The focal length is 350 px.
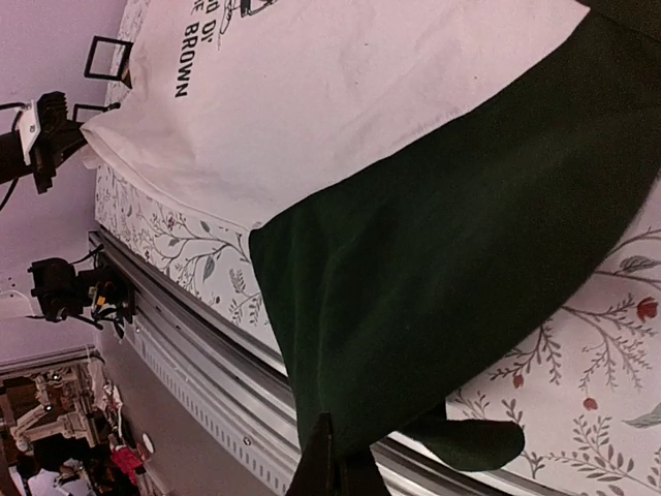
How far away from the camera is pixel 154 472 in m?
0.579

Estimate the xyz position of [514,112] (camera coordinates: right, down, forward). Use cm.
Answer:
(9.2, -6.7, 15.2)

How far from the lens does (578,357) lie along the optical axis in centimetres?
14.2

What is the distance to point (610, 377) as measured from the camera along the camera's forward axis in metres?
0.130

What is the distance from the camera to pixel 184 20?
0.352m

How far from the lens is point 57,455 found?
6.899 feet

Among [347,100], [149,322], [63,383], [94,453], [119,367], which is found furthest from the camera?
[94,453]

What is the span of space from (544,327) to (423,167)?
10.7 cm

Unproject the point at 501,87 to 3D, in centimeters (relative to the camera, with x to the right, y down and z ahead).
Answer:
(8.8, -8.3, 15.6)

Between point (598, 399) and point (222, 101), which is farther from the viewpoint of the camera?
point (222, 101)

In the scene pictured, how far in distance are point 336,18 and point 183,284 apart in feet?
1.009

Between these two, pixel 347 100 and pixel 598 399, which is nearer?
pixel 598 399

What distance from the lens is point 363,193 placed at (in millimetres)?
212

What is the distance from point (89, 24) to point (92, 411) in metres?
1.262

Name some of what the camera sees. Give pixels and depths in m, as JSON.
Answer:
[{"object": "dark sleeve", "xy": [465, 237], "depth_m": 0.162}]

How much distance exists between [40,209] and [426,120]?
2.504 feet

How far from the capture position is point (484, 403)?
17.4cm

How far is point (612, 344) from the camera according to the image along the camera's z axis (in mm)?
130
